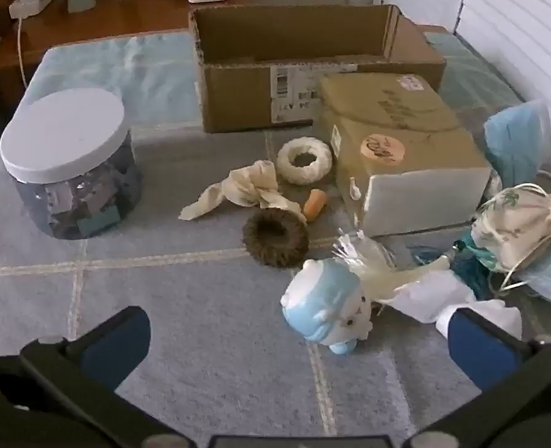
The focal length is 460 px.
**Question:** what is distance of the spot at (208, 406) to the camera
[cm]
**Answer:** I'd say 23.6 cm.

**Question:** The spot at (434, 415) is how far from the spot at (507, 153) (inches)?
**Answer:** Close to 7.7 in.

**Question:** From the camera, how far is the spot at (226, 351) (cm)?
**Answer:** Depth: 26.1 cm.

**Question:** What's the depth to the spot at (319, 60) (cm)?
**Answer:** That's 48.8 cm.

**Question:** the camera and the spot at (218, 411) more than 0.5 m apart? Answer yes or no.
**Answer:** No

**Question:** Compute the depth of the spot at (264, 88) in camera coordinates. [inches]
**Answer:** Its depth is about 14.5 in.

